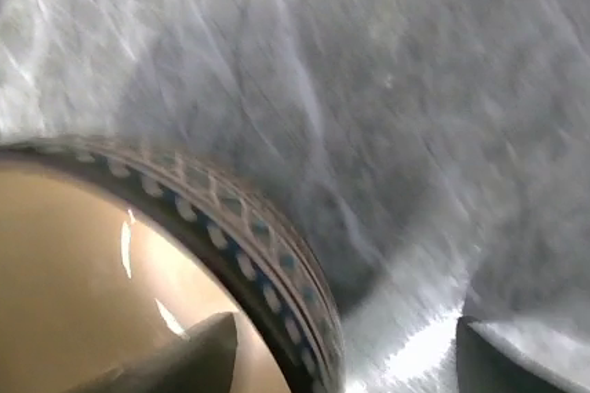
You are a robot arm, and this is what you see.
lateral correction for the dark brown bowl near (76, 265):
Left
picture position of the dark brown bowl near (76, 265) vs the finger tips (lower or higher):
Higher
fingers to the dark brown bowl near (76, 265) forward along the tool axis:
1.6cm
